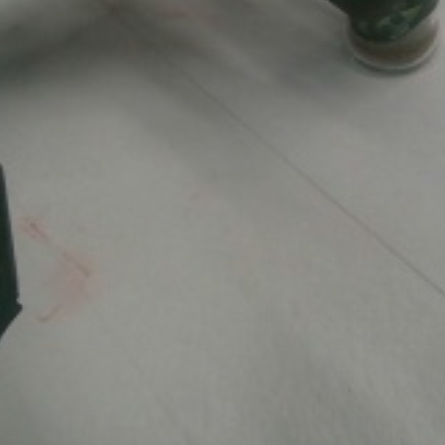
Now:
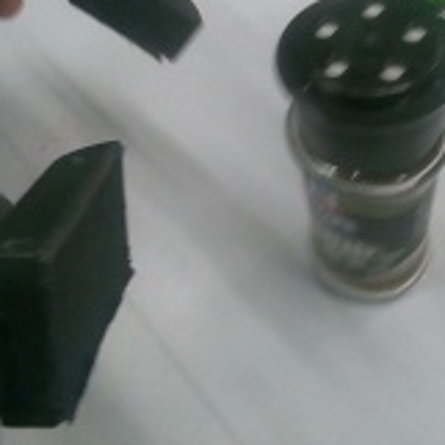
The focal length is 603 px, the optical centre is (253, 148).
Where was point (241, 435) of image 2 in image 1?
[292, 162]
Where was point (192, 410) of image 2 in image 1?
[251, 149]
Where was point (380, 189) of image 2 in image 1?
out of view
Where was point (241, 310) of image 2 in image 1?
[288, 86]
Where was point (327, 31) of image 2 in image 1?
out of view
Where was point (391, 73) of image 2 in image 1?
out of view
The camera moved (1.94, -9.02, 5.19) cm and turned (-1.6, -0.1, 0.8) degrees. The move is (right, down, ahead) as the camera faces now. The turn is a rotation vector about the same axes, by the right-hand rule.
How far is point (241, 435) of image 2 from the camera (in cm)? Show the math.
Same point in image 1: (292, 162)
Lens distortion: small
Corrected for the turn = (292, 162) rotated by (1.6, 0.1, -0.8) degrees = (293, 145)
Parallax in y = 145 - 435 = -290 px
Pixels from centre = 145 - 148 = -3 px
Depth = (focal length * move down - pixels from centre * move ahead) / parallax = (603 * (-9.02) - (-3) * 5.19) / (-290) = (-5439.06 - (-15.57)) / (-290) = -5423.49 / (-290) = 18.7 cm
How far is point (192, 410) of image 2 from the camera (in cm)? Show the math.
Same point in image 1: (251, 149)
Lens distortion: small
Corrected for the turn = (251, 149) rotated by (1.6, 0.1, -0.8) degrees = (252, 132)
Parallax in y = 132 - 410 = -278 px
Pixels from centre = 132 - 148 = -16 px
Depth = (focal length * move down - pixels from centre * move ahead) / parallax = (603 * (-9.02) - (-16) * 5.19) / (-278) = (-5439.06 - (-83.04)) / (-278) = -5356.02 / (-278) = 19.3 cm
